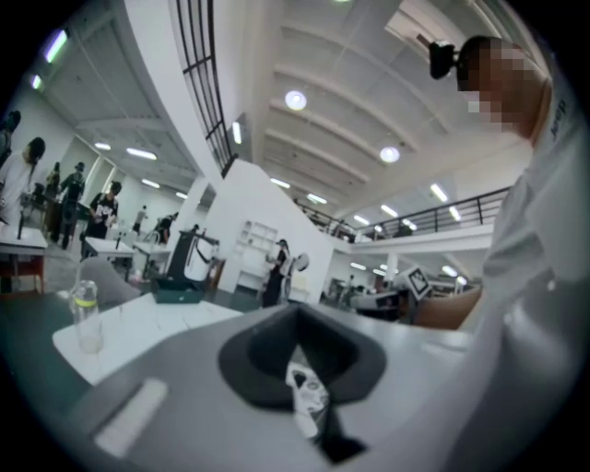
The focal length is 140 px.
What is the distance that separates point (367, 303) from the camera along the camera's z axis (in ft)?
0.74

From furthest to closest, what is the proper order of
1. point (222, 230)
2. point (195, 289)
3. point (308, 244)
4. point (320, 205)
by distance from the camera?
point (320, 205) → point (308, 244) → point (222, 230) → point (195, 289)

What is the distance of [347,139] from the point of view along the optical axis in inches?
183.85

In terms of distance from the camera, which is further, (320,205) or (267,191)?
(320,205)

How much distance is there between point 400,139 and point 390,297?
247.85 inches

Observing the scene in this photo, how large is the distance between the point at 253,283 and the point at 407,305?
13.031 feet

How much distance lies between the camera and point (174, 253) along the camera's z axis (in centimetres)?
205.3

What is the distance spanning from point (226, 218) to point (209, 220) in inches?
18.76

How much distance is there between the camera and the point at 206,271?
2.46m

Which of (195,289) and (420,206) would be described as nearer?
(195,289)

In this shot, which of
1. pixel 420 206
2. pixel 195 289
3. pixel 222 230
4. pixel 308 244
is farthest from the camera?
pixel 420 206

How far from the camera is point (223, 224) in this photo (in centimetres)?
352.9

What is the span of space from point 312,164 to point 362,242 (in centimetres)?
454.9

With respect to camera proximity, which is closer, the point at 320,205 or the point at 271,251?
the point at 271,251

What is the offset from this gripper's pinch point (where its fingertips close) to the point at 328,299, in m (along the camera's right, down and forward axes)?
(1.657, 3.155, 6.622)

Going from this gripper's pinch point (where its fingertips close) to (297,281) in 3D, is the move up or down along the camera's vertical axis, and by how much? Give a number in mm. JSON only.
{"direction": "down", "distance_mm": 1169}

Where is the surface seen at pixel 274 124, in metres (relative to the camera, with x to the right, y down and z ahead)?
(-0.963, -4.890, 5.014)

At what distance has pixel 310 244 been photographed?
4189 millimetres

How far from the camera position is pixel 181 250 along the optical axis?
6.912ft

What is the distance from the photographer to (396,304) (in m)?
0.22

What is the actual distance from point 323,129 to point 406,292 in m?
6.30

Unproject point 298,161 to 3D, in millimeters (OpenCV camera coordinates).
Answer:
(92, -3949, 6705)

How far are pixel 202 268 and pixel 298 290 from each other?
8.408 feet

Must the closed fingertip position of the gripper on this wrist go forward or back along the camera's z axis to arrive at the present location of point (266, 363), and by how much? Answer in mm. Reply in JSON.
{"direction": "back", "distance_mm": 50}

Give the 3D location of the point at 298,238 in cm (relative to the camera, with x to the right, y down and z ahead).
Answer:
(5.3, 3.0, 410.2)

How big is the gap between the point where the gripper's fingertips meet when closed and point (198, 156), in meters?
3.22

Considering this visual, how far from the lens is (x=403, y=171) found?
4310 millimetres
